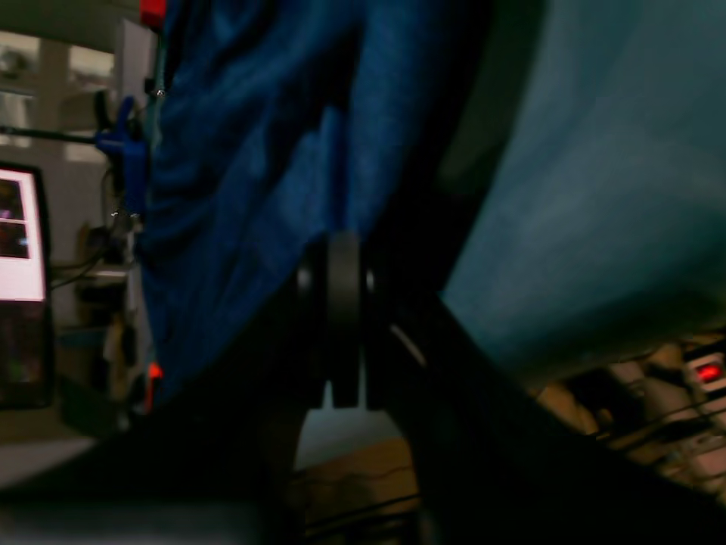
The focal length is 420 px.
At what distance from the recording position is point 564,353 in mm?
94

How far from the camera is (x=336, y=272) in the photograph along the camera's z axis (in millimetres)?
93

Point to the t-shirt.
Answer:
(248, 152)

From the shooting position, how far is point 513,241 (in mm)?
94

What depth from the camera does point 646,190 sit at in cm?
7.4

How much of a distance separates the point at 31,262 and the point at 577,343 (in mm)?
1104

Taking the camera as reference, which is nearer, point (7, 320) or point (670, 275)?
point (670, 275)

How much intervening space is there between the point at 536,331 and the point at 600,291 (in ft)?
0.054

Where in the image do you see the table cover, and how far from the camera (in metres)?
(626, 190), 0.077 metres

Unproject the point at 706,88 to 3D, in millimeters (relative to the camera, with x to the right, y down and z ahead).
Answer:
(55, -30, 67)

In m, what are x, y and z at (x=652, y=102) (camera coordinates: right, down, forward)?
(0.051, -0.030, 0.073)

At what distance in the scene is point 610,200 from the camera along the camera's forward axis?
0.079 m

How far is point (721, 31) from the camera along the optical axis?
0.213 feet

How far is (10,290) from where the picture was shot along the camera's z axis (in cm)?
89.8

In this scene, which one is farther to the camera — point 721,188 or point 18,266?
point 18,266

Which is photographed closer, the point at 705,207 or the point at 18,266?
the point at 705,207

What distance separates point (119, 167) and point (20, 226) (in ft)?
0.968

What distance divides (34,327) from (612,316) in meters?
1.194

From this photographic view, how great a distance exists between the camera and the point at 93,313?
131.0 cm
